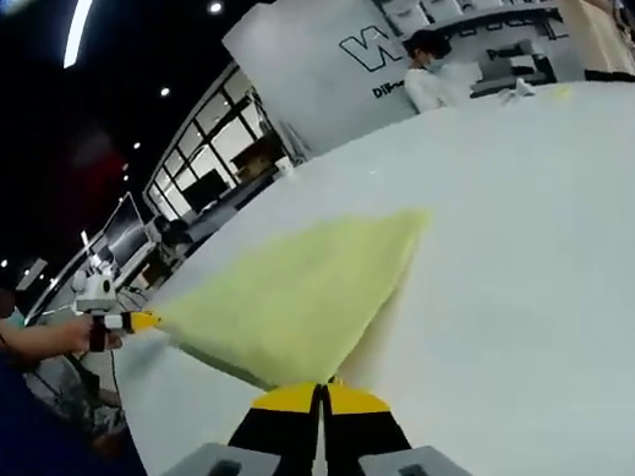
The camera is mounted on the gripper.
- please estimate depth for the spot at (379, 58)
I need it in centimeters. No need to be exact. Answer in a sentence.
- From where the picture was taken, the spot at (379, 58) is about 212cm away.
- Which object has the greater depth, the spot at (415, 192) or the spot at (190, 394)? Answer in a sentence.
- Of the spot at (415, 192) and the spot at (190, 394), the one with the larger depth is the spot at (415, 192).
- How much distance lies between the spot at (415, 192) and the spot at (180, 286), point to point? I need it in centimeters. No need to be exact. Answer in a sentence.
- Between the spot at (415, 192) and the spot at (180, 286), the distance is 60cm.
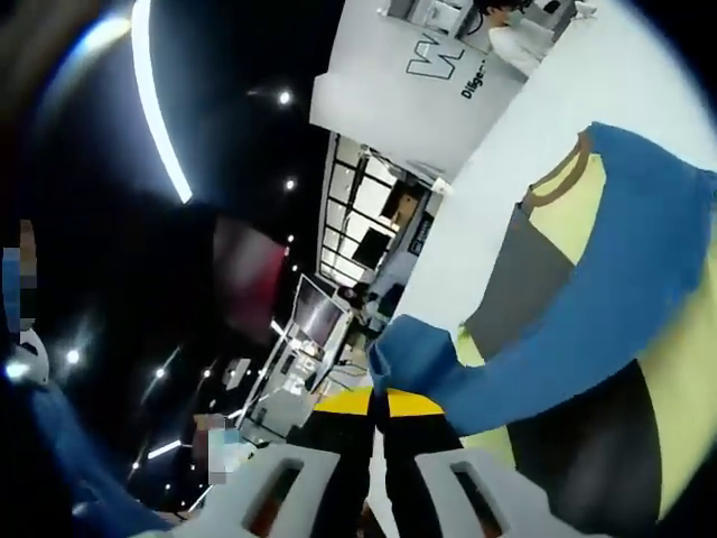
- please estimate depth for the spot at (461, 148)
I need it in centimeters. No need to be exact. Answer in a sentence.
- From where the picture was taken, the spot at (461, 148) is about 225cm away.
- Which object has the greater depth, the spot at (352, 269) or the spot at (548, 420)? Answer in a sentence.
- Of the spot at (352, 269) and the spot at (548, 420), the one with the larger depth is the spot at (352, 269).
- How much distance lies between the spot at (352, 269) and the spot at (384, 196), point to point? I need it in centimeters. No need to be exact. Answer in a sentence.
- Between the spot at (352, 269) and the spot at (384, 196), the distance is 281cm.
